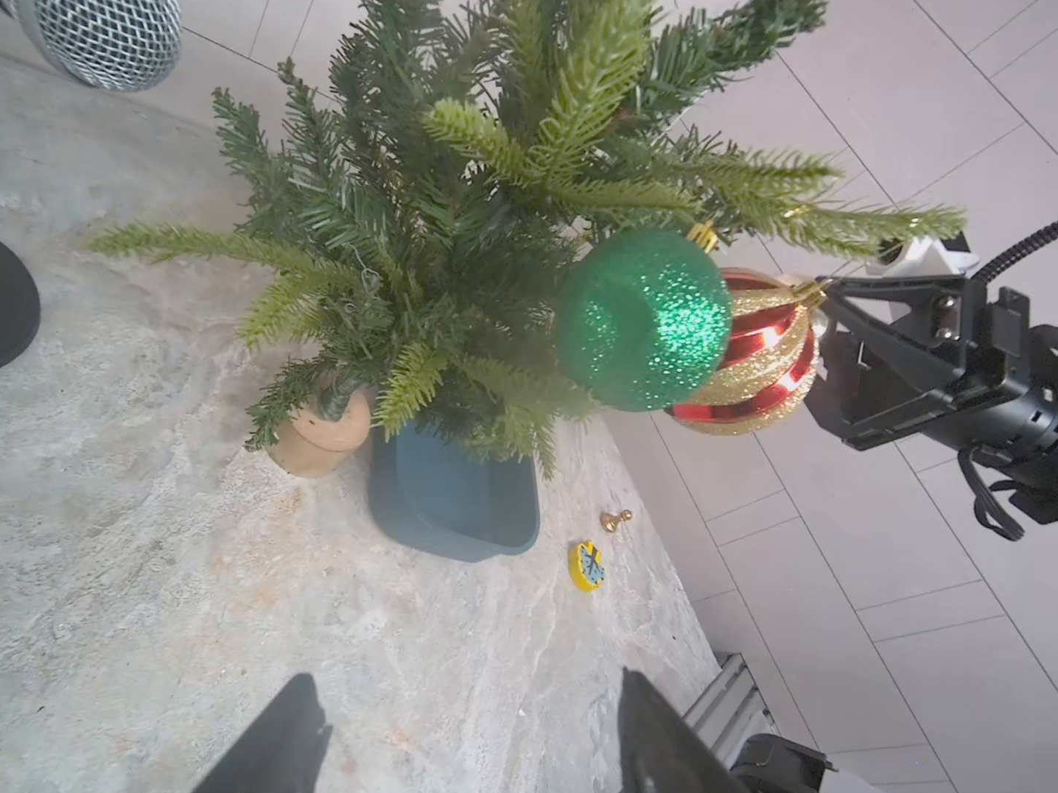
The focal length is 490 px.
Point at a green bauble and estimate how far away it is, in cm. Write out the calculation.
Location: (647, 309)
Endpoints: (561, 301), (727, 339)
Size in pixels = √((727 - 561)² + (339 - 301)²) = 170 px
True size ≈ 5.2 cm
Depth = focal length × true size / size in pixels = 490 × 5.2 / 170 = 15.0 cm
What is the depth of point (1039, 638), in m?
0.52
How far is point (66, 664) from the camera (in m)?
0.26
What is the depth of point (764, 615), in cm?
70.0
